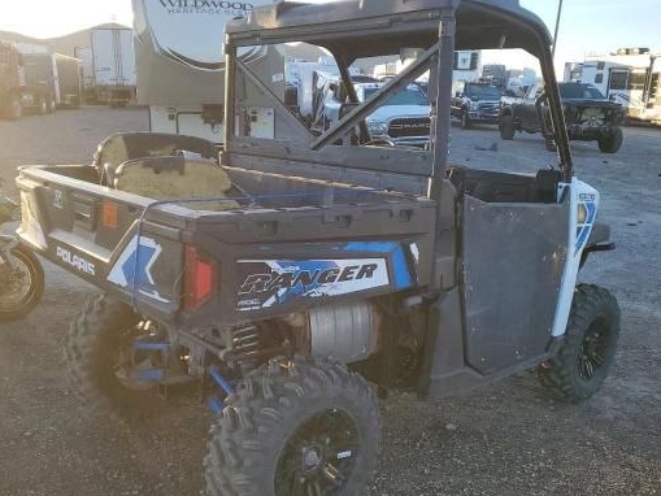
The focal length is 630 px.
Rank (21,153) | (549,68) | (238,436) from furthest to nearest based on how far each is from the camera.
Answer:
(21,153), (549,68), (238,436)

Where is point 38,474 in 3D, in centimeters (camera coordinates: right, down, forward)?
(-145, 113, 306)

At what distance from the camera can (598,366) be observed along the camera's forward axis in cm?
427

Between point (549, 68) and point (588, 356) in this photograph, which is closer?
point (549, 68)

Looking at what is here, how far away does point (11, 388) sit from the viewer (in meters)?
3.90

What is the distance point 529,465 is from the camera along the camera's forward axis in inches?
133

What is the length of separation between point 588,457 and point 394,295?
1.56 metres

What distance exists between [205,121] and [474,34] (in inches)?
341

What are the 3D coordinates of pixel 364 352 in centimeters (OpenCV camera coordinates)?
(16, 51, 301)

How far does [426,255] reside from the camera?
111 inches

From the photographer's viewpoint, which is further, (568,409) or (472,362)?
(568,409)

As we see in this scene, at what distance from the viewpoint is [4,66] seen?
2200cm

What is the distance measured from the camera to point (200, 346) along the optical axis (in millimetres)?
2778

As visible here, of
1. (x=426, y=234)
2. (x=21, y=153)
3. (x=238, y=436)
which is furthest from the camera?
(x=21, y=153)

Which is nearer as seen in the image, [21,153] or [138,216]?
[138,216]

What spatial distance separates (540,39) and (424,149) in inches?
37.3

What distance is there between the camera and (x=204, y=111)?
11451 mm

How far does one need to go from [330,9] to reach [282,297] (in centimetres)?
157

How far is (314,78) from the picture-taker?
66.9 feet

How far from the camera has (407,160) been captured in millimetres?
2988

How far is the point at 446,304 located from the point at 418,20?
4.23ft

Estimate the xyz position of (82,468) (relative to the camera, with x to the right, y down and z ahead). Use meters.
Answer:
(-1.26, 1.12, 3.13)

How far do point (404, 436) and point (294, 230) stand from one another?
1.76m
